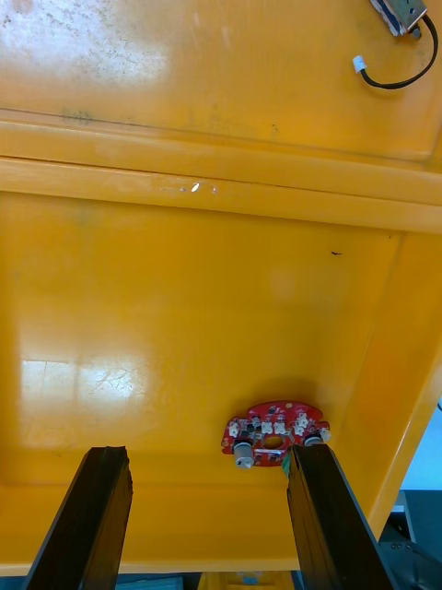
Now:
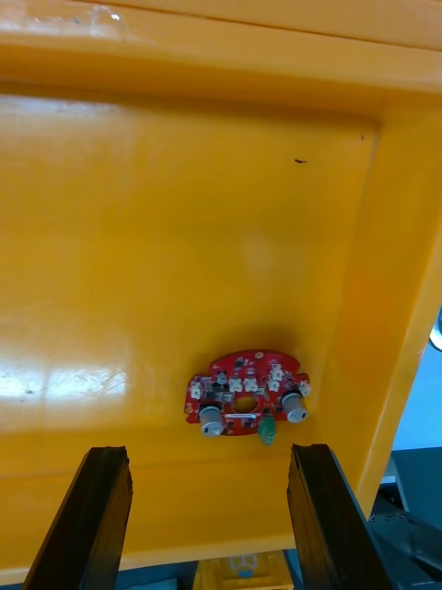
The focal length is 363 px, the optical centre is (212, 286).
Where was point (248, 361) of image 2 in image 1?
[279, 409]
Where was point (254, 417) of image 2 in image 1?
[279, 453]
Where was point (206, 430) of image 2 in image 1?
[239, 462]
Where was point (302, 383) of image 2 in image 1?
[323, 430]
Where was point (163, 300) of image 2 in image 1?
[212, 356]
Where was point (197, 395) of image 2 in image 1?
[234, 434]
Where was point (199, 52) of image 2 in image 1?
[268, 209]
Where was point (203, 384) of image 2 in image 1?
[239, 425]
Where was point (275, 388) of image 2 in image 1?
[300, 433]
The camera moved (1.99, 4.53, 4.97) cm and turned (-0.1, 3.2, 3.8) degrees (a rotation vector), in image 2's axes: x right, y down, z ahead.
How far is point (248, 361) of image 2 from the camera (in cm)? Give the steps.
Same point in image 1: (279, 409)
Lens distortion: small
Without the rotation = (279, 409) rotated by (0.1, -3.2, -3.8) degrees = (266, 403)
Disparity in y = 403 - 361 = 42 px
Pixels from centre = 403 - 286 = 117 px
Depth = (focal length * move down - pixels from centre * move ahead) / disparity = (363 * 4.53 - 117 * 4.97) / 42 = (1644.39 - 581.49) / 42 = 1062.9 / 42 = 25.3 cm
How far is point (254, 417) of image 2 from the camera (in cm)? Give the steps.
Same point in image 1: (279, 453)
Lens distortion: small
Without the rotation = (279, 453) rotated by (0.1, -3.2, -3.8) degrees = (269, 447)
Disparity in y = 447 - 417 = 30 px
Pixels from centre = 447 - 286 = 161 px
Depth = (focal length * move down - pixels from centre * move ahead) / disparity = (363 * 4.53 - 161 * 4.97) / 30 = (1644.39 - 800.17) / 30 = 844.22 / 30 = 28.1 cm
